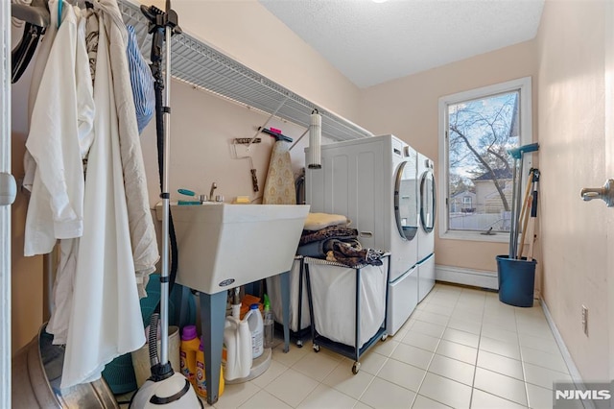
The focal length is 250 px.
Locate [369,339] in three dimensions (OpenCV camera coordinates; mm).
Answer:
(431, 924, 1740)

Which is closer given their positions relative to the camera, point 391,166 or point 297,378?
point 297,378

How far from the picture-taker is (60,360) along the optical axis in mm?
1013

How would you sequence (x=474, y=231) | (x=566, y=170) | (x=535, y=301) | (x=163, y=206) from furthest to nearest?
(x=474, y=231), (x=535, y=301), (x=566, y=170), (x=163, y=206)

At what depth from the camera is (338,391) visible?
4.63ft

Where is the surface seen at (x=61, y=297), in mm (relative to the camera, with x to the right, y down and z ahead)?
(-789, 298, 817)

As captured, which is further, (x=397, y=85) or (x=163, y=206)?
(x=397, y=85)

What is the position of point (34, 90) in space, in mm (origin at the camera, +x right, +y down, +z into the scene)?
(-853, -355, 794)

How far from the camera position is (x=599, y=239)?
1132 mm

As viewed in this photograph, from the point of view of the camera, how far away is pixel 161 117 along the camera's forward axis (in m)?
1.10

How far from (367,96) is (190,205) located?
355cm

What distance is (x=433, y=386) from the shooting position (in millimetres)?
1448

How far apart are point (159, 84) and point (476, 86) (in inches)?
142

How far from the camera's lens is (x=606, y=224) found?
1021 millimetres

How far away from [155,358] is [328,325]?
101 centimetres

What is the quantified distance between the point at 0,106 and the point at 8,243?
295mm

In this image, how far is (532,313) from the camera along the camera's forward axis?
242cm

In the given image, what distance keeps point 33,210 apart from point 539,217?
150 inches

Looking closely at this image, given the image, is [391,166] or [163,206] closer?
[163,206]

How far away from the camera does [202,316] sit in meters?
1.36

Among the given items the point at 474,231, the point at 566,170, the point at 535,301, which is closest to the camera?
the point at 566,170

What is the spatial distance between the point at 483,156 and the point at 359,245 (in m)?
2.46

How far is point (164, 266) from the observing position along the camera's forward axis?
1118mm
